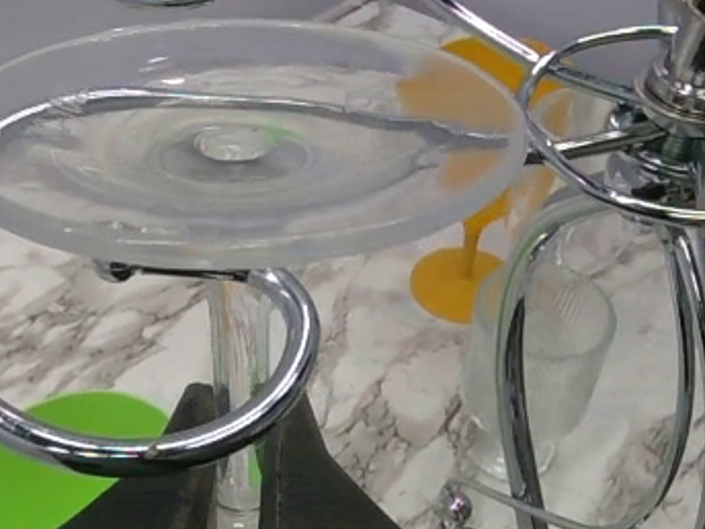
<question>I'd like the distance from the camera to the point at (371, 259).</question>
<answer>Around 58.9 centimetres</answer>
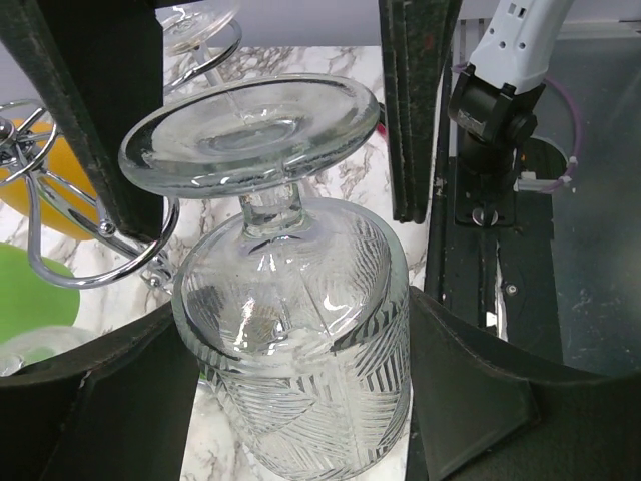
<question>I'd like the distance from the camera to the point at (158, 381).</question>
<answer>Around 10.1 centimetres</answer>
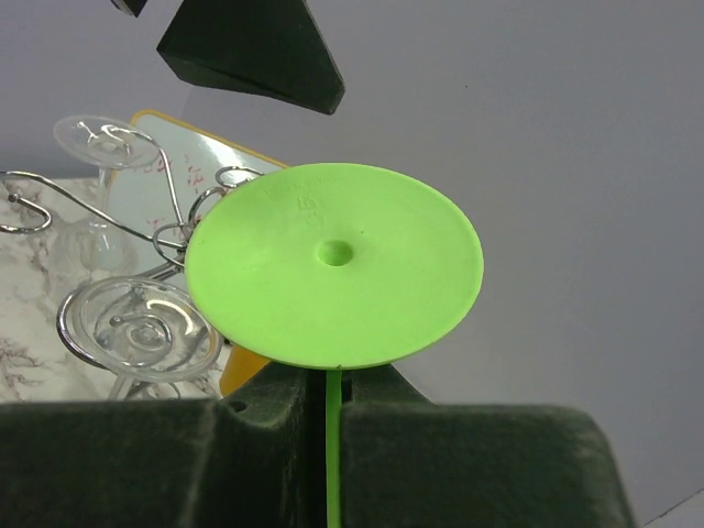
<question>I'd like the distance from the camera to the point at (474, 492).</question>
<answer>Around 2.9 centimetres</answer>
